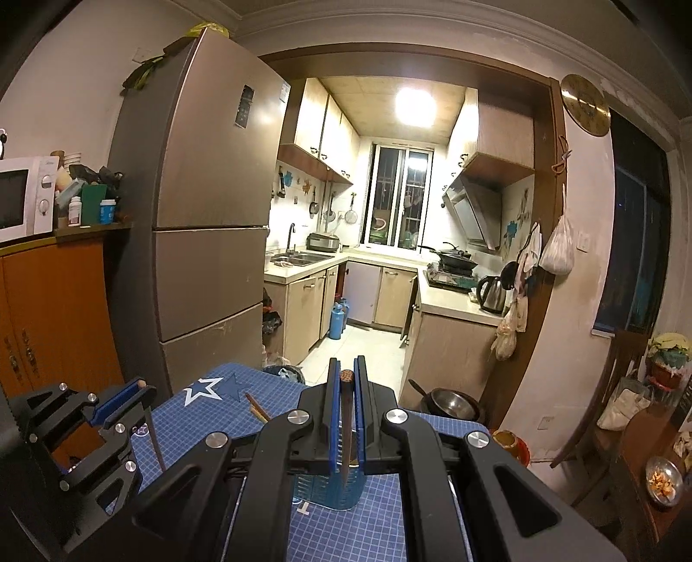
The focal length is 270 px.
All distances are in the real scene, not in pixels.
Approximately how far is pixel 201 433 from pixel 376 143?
11.543 feet

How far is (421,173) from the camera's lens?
3.06 meters

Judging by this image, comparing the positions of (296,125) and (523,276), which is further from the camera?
(296,125)

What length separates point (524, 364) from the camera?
106.7 cm

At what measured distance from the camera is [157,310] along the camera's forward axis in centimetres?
66.5

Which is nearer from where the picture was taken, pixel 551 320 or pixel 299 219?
pixel 551 320

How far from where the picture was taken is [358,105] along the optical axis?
2111mm

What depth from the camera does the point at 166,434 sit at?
412mm

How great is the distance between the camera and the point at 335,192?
126.89 inches

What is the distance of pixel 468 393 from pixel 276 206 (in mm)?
2147

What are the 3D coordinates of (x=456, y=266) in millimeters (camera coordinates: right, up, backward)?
(862, 212, -1923)

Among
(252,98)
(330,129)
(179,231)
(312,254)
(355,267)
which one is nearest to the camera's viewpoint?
(179,231)

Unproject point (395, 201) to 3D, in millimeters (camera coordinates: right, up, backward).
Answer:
(647, 1196, -3237)

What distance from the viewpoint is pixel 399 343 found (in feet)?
9.11

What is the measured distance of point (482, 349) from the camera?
1.37 meters

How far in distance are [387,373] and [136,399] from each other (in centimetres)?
217.7

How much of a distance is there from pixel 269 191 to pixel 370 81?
1.46 metres

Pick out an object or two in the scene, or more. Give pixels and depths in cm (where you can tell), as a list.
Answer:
- orange cabinet (48, 311)
- wooden chair (614, 389)
- fridge (208, 208): 76.4 cm
- metal pan (450, 404): 137.6 cm
- holder (329, 489): 32.9 cm
